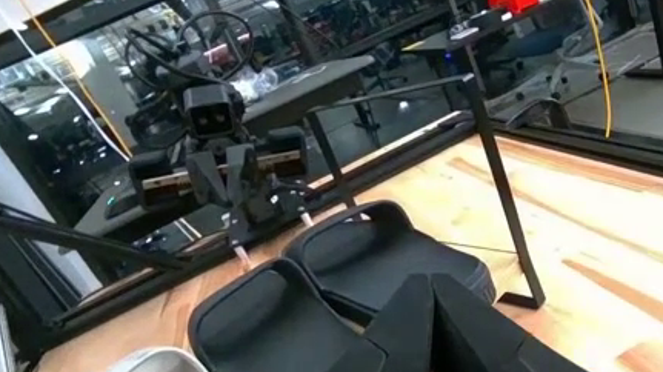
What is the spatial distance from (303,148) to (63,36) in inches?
133.68

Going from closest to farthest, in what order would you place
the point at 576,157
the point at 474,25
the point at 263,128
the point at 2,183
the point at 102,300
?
the point at 576,157 → the point at 102,300 → the point at 263,128 → the point at 474,25 → the point at 2,183

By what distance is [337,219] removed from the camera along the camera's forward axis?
422 millimetres

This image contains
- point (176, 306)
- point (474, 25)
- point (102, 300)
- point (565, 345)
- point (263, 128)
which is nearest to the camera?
point (565, 345)

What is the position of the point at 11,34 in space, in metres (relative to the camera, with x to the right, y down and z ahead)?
(-1.975, -0.937, 3.362)

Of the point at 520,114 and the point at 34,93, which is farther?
the point at 34,93

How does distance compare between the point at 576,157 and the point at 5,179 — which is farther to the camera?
the point at 5,179

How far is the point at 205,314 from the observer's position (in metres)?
0.375

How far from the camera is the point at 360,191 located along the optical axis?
0.780m

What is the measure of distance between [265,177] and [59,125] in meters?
3.414

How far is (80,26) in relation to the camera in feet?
11.248

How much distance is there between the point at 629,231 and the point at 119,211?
101.3 centimetres

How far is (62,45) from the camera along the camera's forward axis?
3425 millimetres

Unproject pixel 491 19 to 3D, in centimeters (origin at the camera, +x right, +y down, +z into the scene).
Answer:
(79.5, -82.7, 243.4)

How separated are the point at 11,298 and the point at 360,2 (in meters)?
3.239

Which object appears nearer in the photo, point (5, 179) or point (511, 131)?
point (511, 131)

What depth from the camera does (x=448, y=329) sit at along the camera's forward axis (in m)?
0.080

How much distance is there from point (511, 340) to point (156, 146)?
0.582 metres

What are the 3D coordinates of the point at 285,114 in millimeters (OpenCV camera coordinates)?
(-98, -157, 1126)

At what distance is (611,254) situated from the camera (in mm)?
373

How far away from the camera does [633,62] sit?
3.551 metres

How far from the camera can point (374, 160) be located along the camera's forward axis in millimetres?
820

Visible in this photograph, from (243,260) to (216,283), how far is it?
0.053 metres
